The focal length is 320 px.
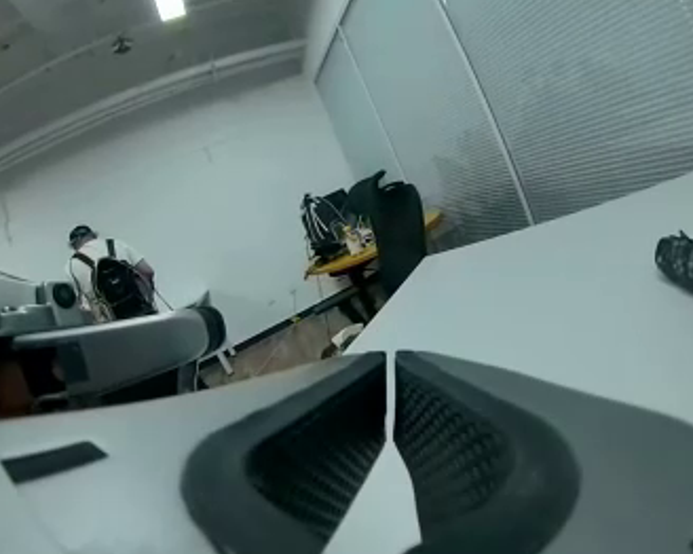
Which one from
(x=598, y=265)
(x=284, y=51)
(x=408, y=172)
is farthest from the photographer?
(x=284, y=51)

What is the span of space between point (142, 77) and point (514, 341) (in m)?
3.593

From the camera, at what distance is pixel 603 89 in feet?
2.321

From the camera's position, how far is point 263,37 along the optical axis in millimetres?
2593

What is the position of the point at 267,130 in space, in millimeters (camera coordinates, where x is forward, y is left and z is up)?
(2857, 807, 1370)

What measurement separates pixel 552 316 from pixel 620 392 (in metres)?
0.204

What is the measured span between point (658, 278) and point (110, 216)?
361.8 cm

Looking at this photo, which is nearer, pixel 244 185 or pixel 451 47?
pixel 451 47

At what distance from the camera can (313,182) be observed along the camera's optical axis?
303.6cm

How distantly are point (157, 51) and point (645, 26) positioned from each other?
3.539 metres

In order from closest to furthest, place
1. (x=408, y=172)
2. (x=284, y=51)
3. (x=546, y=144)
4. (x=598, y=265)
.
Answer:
(x=598, y=265), (x=546, y=144), (x=408, y=172), (x=284, y=51)

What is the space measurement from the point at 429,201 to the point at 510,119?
3.075 ft

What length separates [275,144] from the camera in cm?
289.9

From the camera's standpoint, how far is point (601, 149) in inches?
33.10

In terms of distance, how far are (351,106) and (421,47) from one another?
1.100 meters

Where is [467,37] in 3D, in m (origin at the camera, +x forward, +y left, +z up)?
(1.052, -0.513, 1.024)

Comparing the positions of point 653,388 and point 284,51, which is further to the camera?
point 284,51

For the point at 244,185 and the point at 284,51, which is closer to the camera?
the point at 284,51

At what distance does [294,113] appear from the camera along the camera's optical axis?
287.0cm

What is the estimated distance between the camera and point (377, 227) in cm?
140.8

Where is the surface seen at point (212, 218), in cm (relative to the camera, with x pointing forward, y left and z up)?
(291.9, 126.2, 49.4)

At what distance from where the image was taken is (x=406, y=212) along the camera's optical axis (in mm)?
1137

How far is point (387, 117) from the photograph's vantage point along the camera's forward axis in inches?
77.55
